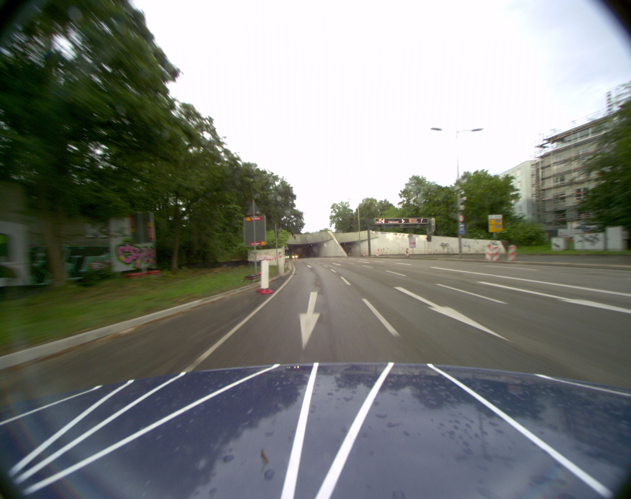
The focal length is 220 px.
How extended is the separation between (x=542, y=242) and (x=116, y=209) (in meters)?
45.0

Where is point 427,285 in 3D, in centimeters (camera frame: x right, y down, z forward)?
(432, 131, 862)

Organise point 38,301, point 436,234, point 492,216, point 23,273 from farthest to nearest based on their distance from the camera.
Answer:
point 436,234
point 492,216
point 23,273
point 38,301

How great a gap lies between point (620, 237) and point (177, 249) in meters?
38.4

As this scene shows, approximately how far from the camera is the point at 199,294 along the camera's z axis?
26.9 feet

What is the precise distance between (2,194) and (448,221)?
165ft

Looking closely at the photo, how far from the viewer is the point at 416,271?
1305 centimetres

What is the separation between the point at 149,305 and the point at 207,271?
12407 mm

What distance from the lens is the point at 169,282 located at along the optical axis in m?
11.5

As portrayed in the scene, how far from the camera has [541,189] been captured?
4056 centimetres

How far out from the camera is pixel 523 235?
29451mm

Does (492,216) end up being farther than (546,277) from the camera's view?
Yes

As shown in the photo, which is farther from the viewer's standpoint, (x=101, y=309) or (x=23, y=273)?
(x=23, y=273)

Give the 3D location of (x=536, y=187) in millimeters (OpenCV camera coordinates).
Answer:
(45512, -13255, 45941)

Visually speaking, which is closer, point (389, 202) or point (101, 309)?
point (101, 309)

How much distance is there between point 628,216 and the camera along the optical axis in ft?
63.6

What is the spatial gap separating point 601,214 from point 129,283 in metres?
38.5

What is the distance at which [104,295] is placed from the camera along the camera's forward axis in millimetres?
8119

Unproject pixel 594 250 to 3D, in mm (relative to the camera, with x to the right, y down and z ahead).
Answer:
(27109, -184, 21621)

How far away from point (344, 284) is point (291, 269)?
444 inches

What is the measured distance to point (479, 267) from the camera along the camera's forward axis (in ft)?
43.1

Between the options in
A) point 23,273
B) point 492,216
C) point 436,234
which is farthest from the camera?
point 436,234

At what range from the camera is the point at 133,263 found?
15.0 metres
